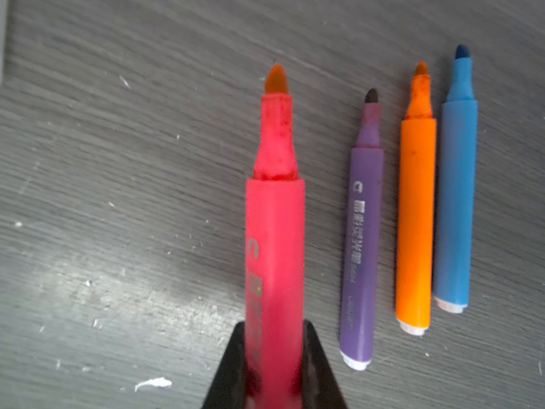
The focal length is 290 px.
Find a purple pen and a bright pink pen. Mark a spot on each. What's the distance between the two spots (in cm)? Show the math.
Purple pen: pixel (366, 152), depth ≈ 13.1 cm
Bright pink pen: pixel (275, 189), depth ≈ 6.9 cm
Gap across the image ≈ 4.4 cm
Depth gap = 13.1 - 6.9 = 6.2 cm
Straight-line distance = sqrt(gap across the image^2 + depth gap^2) = sqrt(4.4^2 + 6.2^2) = 7.6 cm
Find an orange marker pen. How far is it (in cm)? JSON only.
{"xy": [417, 150], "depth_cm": 13.5}
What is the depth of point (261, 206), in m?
0.07
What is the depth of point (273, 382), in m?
0.07
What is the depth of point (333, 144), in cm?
14.1
